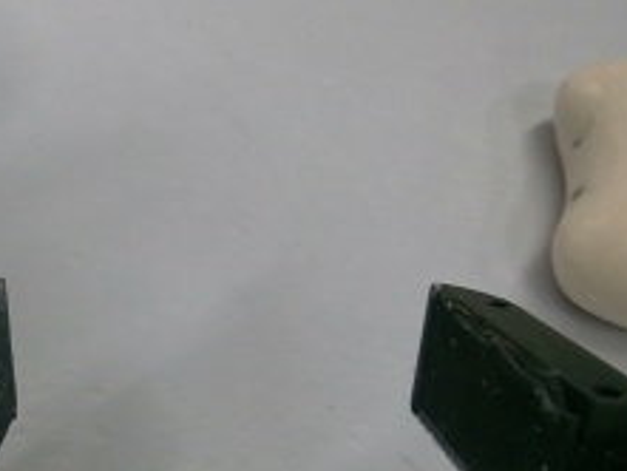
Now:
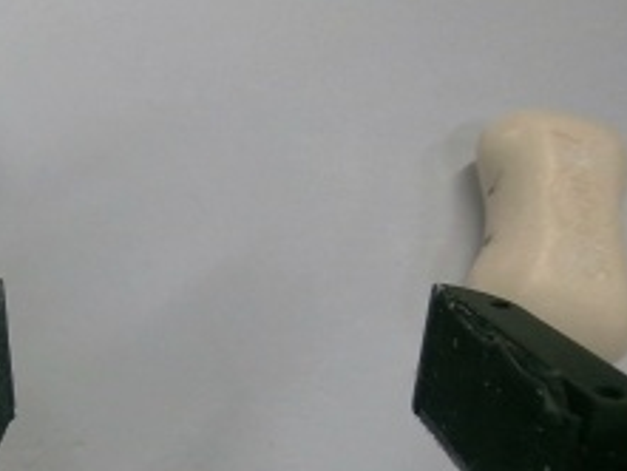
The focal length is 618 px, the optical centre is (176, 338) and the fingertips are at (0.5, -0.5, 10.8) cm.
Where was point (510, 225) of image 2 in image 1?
[606, 175]
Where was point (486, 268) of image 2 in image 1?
[579, 221]
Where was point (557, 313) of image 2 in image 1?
out of view
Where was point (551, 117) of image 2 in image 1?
out of view
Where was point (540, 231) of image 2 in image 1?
out of view
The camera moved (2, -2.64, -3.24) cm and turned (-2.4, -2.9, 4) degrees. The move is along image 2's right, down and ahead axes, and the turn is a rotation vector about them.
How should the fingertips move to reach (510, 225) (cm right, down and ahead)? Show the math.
Same point in image 1: (606, 175)
Lens distortion: small
Corrected for the turn = (606, 175) rotated by (2.4, 2.9, -4) degrees = (646, 108)
Disparity in x = 646 - 510 = 136 px
Pixels from centre = 646 - 176 = 470 px
Depth = (focal length * move right - pixels from centre * move ahead) / disparity = (618 * 2 - 470 * (-3.24)) / 136 = (1236 - (-1522.8)) / 136 = 2758.8 / 136 = 20.3 cm
Right of the camera = (x - centre x) * depth / focal length = (510 - 176) * 20.3 / 618 = 11.0 cm
Down from the camera = (y - centre y) * depth / focal length = (225 - 338) * 20.3 / 618 = -3.7 cm
Offset = (right, down, depth) - fingertips = (11.0, -3.7, 20.3) - (0.5, -0.5, 10.8) = (10.5, -3.2, 9.5) cm
Would closing now pinch that exact spot? no
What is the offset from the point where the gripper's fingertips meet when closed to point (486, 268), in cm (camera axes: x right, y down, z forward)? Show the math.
Same point in image 1: (579, 221)
Lens distortion: small
Corrected for the turn = (579, 221) rotated by (2.4, 2.9, -4) degrees = (619, 159)
Disparity in x = 619 - 486 = 133 px
Pixels from centre = 619 - 176 = 443 px
Depth = (focal length * move right - pixels from centre * move ahead) / disparity = (618 * 2 - 443 * (-3.24)) / 133 = (1236 - (-1435.32)) / 133 = 2671.32 / 133 = 20.1 cm
Right of the camera = (x - centre x) * depth / focal length = (486 - 176) * 20.1 / 618 = 10.1 cm
Down from the camera = (y - centre y) * depth / focal length = (268 - 338) * 20.1 / 618 = -2.3 cm
Offset = (right, down, depth) - fingertips = (10.1, -2.3, 20.1) - (0.5, -0.5, 10.8) = (9.6, -1.8, 9.3) cm
Would closing now pinch that exact spot? no
